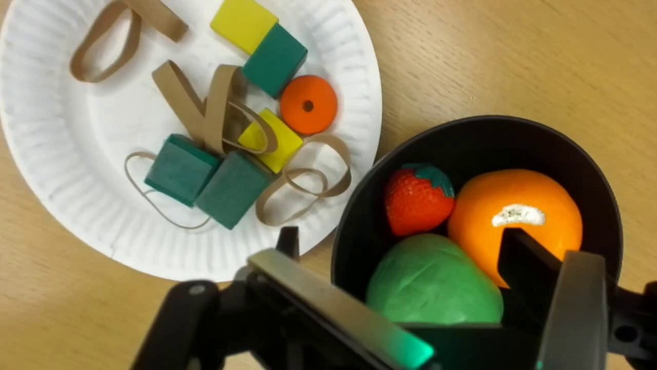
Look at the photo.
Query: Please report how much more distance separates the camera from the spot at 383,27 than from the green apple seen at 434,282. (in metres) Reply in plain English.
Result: 0.048 meters, approximately.
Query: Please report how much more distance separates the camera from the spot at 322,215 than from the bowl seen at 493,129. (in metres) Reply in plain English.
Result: 0.048 meters, approximately.
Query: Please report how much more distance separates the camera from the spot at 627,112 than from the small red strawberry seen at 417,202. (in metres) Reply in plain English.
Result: 0.046 meters, approximately.
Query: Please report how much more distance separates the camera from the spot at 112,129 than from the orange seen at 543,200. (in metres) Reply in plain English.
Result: 0.037 meters, approximately.
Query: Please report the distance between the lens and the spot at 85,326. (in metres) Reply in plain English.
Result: 0.266 meters or so.
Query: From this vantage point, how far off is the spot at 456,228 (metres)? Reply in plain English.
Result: Looks like 0.226 meters.
